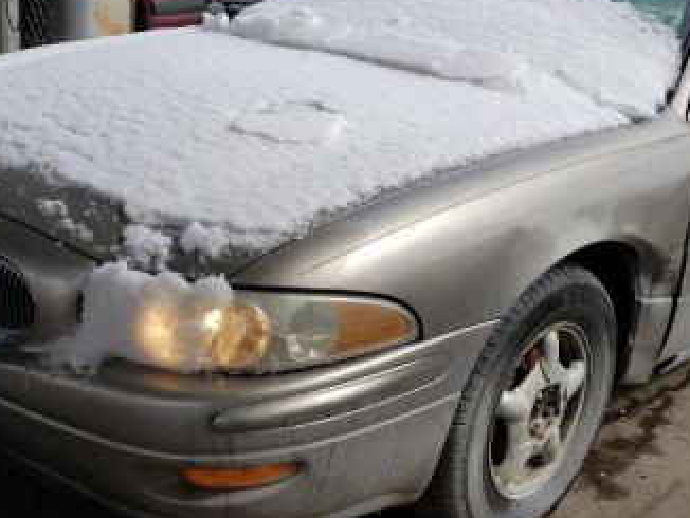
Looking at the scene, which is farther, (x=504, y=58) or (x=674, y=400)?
(x=674, y=400)

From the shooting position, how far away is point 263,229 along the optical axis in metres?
2.05

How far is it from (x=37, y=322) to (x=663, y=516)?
177 centimetres

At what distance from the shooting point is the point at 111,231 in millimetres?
2094

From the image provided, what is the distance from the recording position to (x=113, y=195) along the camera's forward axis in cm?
217

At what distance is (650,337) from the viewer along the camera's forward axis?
9.62 ft

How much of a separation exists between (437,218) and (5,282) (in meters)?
0.87

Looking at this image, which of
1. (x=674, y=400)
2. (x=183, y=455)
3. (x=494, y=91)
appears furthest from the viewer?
(x=674, y=400)

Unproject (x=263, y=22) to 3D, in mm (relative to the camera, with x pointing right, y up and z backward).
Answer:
(-268, 783, -3556)

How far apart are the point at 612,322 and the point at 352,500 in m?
0.94

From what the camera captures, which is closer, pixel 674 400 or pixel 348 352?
pixel 348 352

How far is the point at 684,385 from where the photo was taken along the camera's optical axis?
3775 mm

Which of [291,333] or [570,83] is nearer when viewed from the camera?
[291,333]

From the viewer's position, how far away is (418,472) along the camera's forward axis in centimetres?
228

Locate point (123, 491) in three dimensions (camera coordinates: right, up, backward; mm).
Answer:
(-419, -442, -2058)

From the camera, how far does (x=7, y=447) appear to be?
7.17ft

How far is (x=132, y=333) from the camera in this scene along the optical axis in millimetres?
1977

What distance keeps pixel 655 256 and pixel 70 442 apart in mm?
1560

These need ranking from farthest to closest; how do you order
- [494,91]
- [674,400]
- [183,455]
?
[674,400] → [494,91] → [183,455]

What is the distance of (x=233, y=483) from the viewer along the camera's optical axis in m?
2.03

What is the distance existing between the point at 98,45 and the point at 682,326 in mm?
1974

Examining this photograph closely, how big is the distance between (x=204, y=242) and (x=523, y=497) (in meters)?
1.16

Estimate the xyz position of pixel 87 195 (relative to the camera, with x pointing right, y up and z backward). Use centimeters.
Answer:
(-52, 13, -219)
